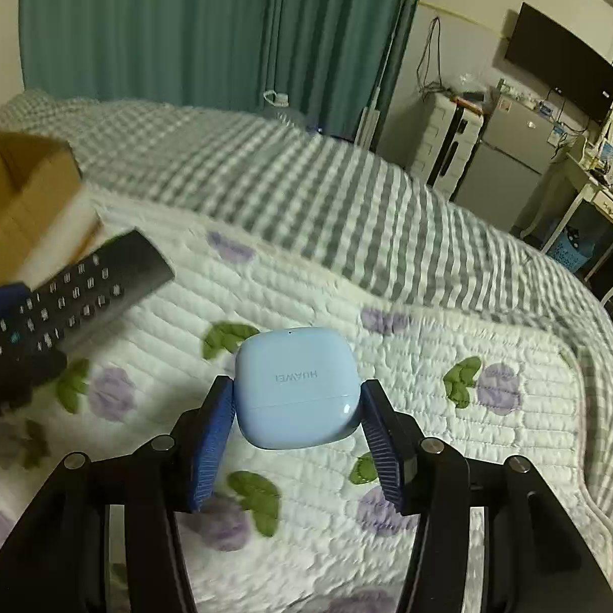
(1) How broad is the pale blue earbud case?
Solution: 4.5 centimetres
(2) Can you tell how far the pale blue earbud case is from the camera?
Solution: 10.6 centimetres
